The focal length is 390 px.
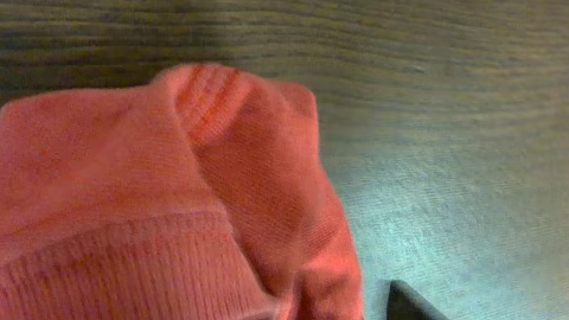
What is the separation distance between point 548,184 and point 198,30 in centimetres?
20.9

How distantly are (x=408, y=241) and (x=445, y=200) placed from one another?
2.7 cm

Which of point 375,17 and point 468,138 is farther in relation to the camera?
point 468,138

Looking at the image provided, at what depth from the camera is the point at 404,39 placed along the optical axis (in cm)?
15.5

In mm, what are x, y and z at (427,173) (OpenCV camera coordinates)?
(67, 6, 178)

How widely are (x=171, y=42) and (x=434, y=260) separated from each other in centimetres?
16.1

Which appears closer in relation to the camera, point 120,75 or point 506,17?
point 120,75

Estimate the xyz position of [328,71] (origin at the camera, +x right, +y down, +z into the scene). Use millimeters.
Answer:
(17, -33, 146)

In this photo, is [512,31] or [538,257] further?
[538,257]

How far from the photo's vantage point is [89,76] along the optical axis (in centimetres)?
11.8

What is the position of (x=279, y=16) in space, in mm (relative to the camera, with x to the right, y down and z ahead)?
(-2, -50, 134)

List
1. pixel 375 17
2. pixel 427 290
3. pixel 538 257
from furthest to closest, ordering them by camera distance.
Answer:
pixel 538 257
pixel 427 290
pixel 375 17

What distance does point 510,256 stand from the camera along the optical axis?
220mm

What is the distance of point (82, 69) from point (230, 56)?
0.045 meters

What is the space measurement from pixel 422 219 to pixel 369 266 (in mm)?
35

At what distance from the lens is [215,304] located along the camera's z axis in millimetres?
79

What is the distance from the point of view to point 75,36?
11.4cm

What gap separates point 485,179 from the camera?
0.637ft

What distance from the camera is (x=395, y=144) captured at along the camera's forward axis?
0.167 meters

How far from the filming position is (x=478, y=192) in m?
0.195

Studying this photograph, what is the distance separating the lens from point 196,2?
12.3 cm

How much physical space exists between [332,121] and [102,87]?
82mm

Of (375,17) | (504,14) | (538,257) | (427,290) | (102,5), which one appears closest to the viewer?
(102,5)
